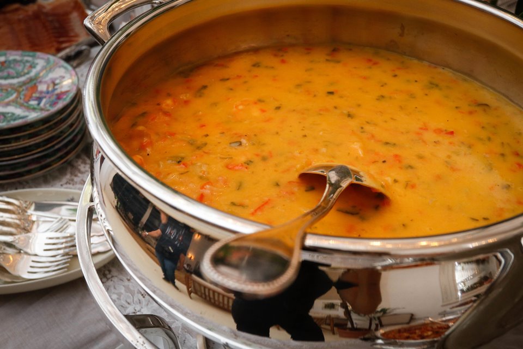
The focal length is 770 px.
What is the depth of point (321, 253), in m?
0.609
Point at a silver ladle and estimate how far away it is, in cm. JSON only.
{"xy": [278, 242], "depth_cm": 58.7}
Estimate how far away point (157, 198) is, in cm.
65.8
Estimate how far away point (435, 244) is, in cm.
60.9
